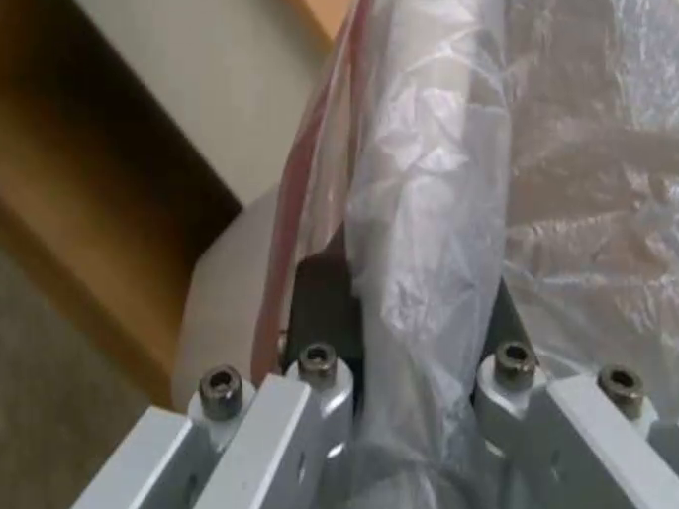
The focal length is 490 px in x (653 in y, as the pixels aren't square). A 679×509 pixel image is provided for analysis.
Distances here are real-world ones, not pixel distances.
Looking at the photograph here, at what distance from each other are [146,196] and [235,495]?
0.736m

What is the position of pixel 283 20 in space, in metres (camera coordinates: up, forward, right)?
(0.155, 0.427, -0.049)

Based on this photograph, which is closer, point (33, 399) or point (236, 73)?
point (236, 73)

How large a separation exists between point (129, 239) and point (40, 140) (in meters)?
0.146

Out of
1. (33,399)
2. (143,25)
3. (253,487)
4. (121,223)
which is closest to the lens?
(253,487)

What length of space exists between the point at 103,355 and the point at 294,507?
649mm

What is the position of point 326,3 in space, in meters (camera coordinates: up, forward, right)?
(0.173, 0.445, -0.012)

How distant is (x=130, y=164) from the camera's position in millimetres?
744

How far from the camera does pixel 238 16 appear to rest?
433 millimetres

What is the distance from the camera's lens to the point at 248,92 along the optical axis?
0.460 meters

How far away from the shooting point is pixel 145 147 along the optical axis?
78.5cm

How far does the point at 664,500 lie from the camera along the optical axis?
0.210 ft

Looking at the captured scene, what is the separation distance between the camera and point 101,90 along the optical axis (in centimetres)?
75.6

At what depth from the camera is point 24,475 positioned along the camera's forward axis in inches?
20.79

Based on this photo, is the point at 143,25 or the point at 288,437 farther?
the point at 143,25

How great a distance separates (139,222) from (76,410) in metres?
0.212

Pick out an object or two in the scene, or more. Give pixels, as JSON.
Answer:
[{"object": "garbage bag", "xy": [502, 152]}]

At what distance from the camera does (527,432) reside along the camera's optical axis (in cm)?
9.0
